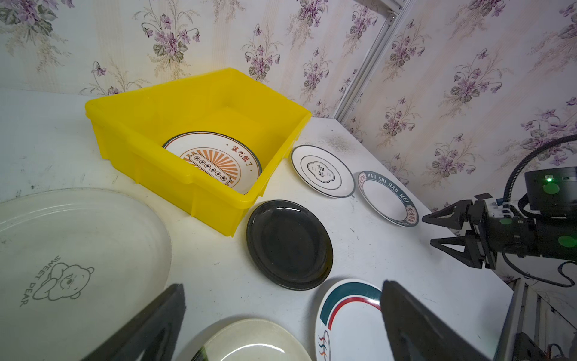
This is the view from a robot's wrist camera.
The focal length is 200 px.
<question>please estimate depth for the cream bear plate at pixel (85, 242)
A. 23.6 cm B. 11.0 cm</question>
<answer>A</answer>
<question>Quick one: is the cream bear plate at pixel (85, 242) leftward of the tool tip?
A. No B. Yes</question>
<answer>B</answer>
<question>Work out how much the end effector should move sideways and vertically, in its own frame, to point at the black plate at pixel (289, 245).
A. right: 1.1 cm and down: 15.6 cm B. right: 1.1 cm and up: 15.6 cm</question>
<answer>A</answer>
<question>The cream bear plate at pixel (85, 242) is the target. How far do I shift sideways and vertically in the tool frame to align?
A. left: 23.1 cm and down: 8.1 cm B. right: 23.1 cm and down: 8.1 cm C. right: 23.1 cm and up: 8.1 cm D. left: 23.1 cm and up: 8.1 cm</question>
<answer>A</answer>
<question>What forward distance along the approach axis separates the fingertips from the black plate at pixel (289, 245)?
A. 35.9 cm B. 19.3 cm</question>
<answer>B</answer>
